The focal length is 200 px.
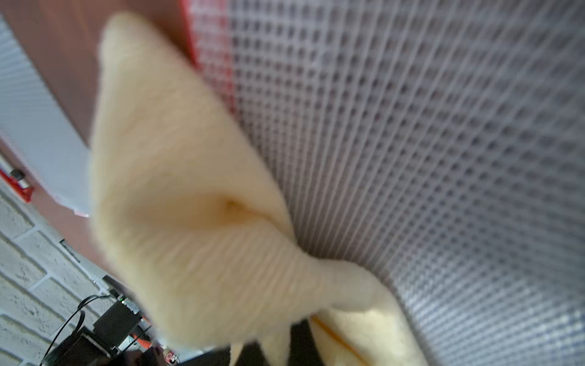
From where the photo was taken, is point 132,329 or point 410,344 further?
point 132,329

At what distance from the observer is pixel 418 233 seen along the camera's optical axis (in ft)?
0.200

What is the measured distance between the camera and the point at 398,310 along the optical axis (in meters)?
0.081

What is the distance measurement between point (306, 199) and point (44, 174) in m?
0.296

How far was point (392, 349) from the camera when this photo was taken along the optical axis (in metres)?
0.082

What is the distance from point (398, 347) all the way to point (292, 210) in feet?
0.218

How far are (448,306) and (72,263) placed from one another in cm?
84.5

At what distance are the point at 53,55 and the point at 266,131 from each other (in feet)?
0.392

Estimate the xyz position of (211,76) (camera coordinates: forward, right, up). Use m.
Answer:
(0.058, -0.021, 0.027)

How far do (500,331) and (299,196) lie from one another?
74 mm

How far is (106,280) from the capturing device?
44.9 centimetres

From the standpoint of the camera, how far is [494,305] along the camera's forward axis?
61mm

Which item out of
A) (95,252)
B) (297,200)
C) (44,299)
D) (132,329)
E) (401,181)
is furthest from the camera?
(44,299)

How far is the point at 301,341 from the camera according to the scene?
6.6 cm

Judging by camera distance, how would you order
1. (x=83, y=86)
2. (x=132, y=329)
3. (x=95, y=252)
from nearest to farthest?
(x=83, y=86) < (x=95, y=252) < (x=132, y=329)

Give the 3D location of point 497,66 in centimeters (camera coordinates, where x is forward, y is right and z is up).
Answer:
(4.0, 4.2, 2.1)

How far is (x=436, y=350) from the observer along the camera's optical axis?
0.085m

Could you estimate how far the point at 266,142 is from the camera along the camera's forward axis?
2.52 inches

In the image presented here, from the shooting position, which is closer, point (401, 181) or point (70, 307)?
point (401, 181)

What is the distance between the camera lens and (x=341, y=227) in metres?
0.075

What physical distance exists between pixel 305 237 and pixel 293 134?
0.148 feet

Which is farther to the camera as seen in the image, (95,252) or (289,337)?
(95,252)

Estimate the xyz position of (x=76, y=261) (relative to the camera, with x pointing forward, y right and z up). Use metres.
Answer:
(0.583, -0.593, -0.216)
